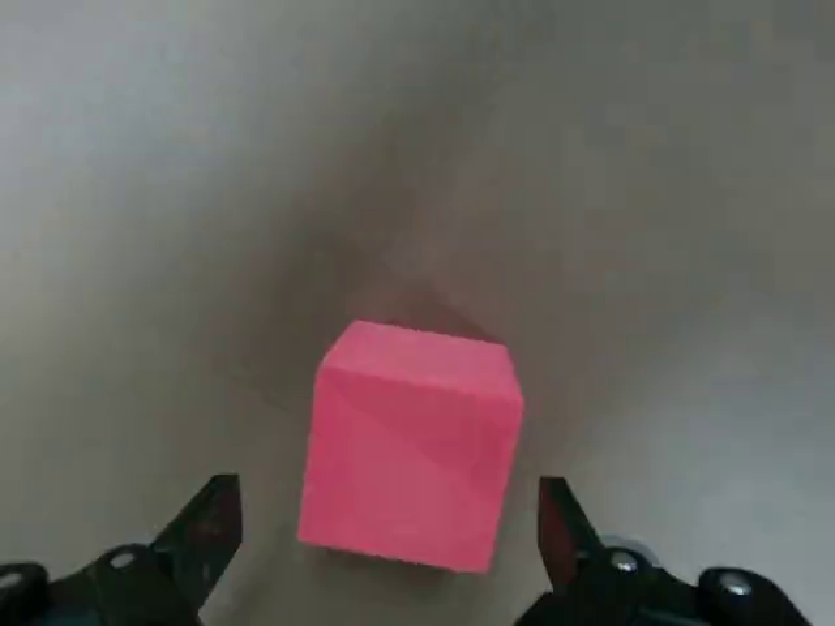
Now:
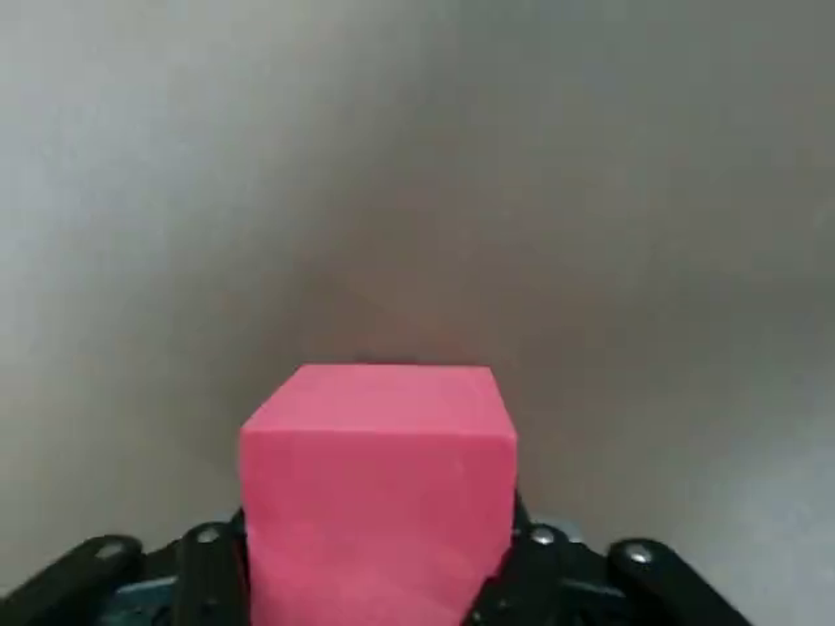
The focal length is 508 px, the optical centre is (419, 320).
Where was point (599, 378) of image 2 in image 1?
[554, 341]
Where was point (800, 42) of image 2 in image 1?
[744, 74]
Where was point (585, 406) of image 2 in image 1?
[540, 363]
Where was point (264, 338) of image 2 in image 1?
[273, 285]
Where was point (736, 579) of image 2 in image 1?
[648, 512]
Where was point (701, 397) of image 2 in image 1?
[636, 362]
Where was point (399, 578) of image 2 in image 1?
[381, 477]
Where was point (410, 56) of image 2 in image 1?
[419, 50]
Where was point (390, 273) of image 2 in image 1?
[387, 237]
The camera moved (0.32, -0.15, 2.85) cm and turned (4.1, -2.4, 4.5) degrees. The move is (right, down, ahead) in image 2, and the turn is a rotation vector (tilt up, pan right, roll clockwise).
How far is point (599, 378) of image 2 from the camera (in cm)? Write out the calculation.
In image 1: (554, 341)
Lens distortion: small
Without the rotation = (554, 341) rotated by (-4.1, 2.4, -4.5) degrees = (580, 366)
Disparity in x = 580 − 599 = -19 px
Pixels from centre = 580 − 419 = 161 px
Depth = (focal length × move right − pixels from centre × move ahead) / disparity = (508 × 0.32 − 161 × 2.85) / (-19) = (162.56 − 458.85) / (-19) = -296.29 / (-19) = 15.6 cm
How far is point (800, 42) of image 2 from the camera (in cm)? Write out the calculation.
In image 1: (744, 74)
Lens distortion: small
Without the rotation = (744, 74) rotated by (-4.1, 2.4, -4.5) degrees = (744, 87)
Disparity in x = 744 − 800 = -56 px
Pixels from centre = 744 − 419 = 325 px
Depth = (focal length × move right − pixels from centre × move ahead) / disparity = (508 × 0.32 − 325 × 2.85) / (-56) = (162.56 − 926.25) / (-56) = -763.69 / (-56) = 13.6 cm
